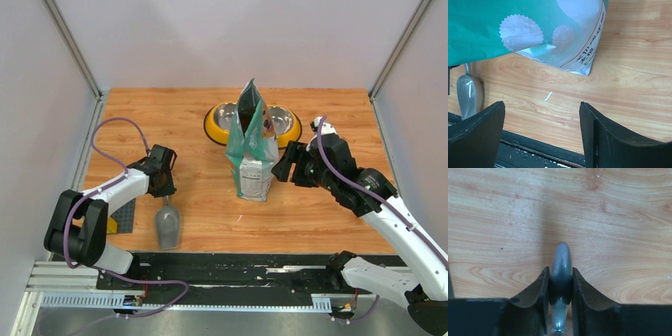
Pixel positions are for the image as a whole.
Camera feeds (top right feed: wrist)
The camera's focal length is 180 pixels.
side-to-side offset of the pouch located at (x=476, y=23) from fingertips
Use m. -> 0.053 m to the left
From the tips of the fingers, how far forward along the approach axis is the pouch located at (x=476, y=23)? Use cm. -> Approx. 5.1 cm
